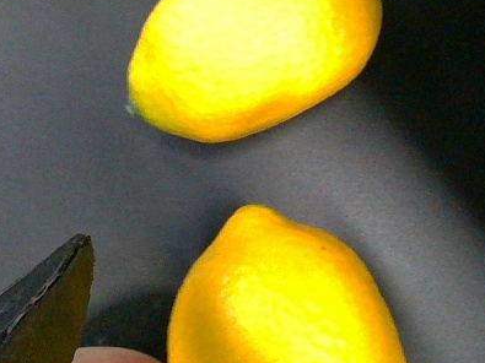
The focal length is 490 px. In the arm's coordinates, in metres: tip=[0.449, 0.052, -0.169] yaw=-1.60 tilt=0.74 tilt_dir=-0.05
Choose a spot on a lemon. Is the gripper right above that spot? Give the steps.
Lemon: pixel (292, 329)
Spot straight below the gripper: (275, 253)
Gap right in the picture ≈ 0.003 m
Gap up in the picture ≈ -0.017 m
Picture right, in the arm's axes = (cos(yaw), sin(yaw)) = (cos(-1.60), sin(-1.60)) = (-0.029, -1.000)
Picture up, in the arm's axes = (-sin(yaw), cos(yaw)) = (1.000, -0.029)
Move = gap right · picture right + gap up · picture up = 0.003 · (-0.029, -1.000) + (-0.017) · (1.000, -0.029) = (-0.017, -0.003) m
New position = tip + move = (0.449, 0.052) + (-0.017, -0.003) = (0.432, 0.049) m
Distance to move = √((-0.017)² + (-0.003)²) = 0.017 m
Lined up (within 0.02 m)? 0.017 < 0.02, so yes
